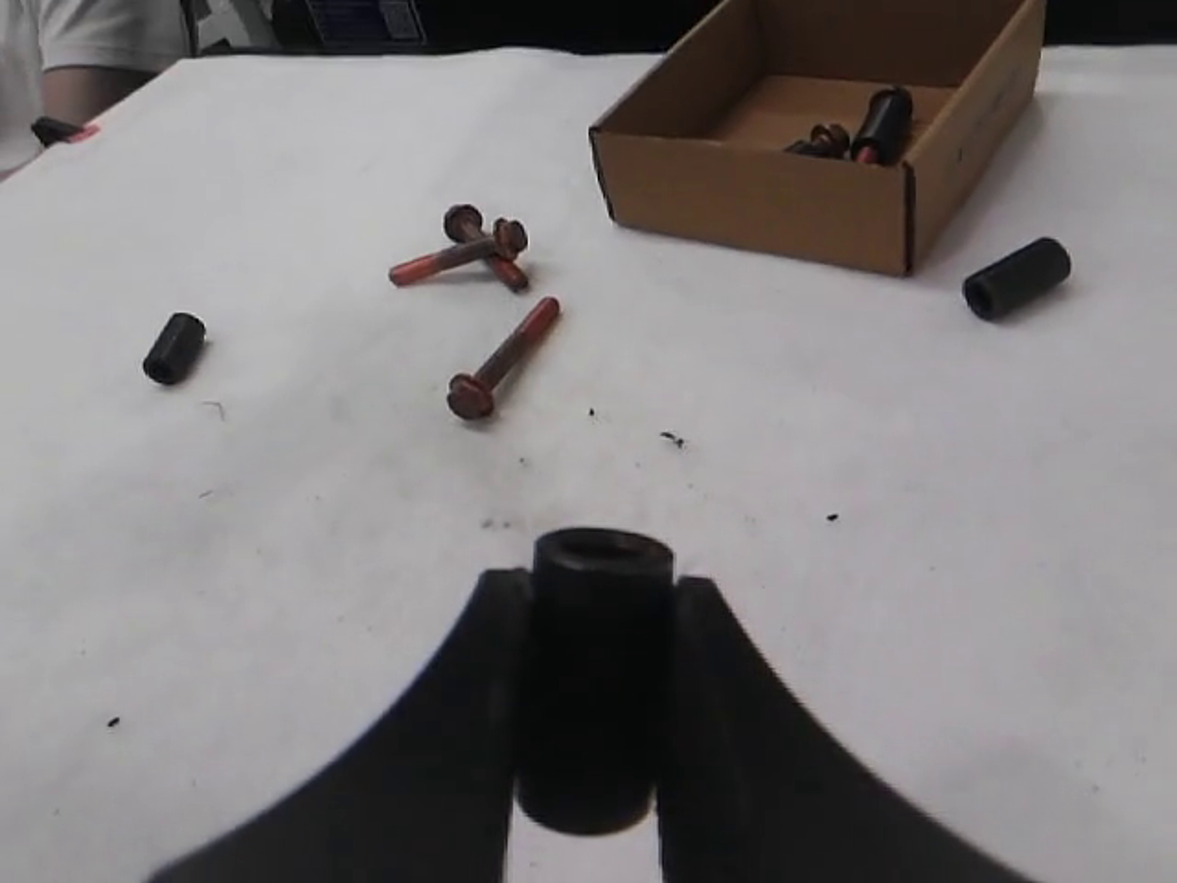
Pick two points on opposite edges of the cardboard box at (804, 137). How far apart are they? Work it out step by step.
Real span ≈ 18.4 cm
Opposite edges: (591, 137), (1005, 137)
Span in the image = 1005 - 591 = 414 px
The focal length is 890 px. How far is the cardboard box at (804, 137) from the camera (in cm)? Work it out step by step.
Distance = focal length · real span / span in the image = 890 · 18.4 / 414 = 39.6 cm
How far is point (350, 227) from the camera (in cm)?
49.8
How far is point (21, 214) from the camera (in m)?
0.630
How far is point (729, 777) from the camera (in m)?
0.073
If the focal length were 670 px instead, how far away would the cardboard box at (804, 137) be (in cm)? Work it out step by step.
Distance = focal length · real span / span in the image = 670 · 18.4 / 414 = 29.8 cm
